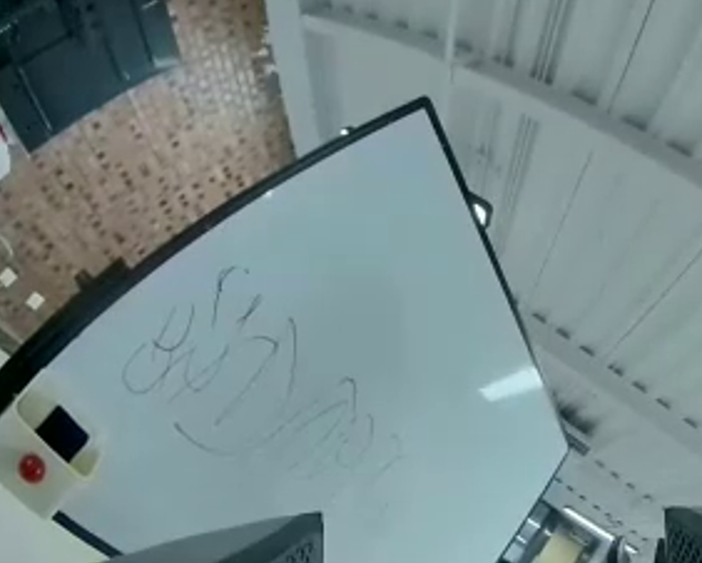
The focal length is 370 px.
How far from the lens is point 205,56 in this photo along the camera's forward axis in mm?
2285

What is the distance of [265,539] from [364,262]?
0.60 meters

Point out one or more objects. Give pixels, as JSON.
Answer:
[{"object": "box", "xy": [48, 447]}]

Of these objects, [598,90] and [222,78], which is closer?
[598,90]

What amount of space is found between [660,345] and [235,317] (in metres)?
2.49

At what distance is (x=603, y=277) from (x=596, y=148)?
953mm

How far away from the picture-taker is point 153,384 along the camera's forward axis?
529 mm

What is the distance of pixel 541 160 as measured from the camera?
6.186 feet

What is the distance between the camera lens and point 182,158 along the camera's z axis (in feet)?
8.48

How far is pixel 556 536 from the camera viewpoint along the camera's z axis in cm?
432.2

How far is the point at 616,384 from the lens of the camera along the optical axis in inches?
90.31

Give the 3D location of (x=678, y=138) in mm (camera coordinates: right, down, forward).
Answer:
(1331, -690, 1164)

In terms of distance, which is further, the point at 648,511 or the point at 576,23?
the point at 648,511

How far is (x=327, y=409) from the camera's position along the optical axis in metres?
0.65

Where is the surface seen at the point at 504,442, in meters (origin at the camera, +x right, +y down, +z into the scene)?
(0.390, 0.438, 0.895)

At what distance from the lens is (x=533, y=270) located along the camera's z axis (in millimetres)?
2465

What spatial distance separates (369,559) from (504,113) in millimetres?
2122
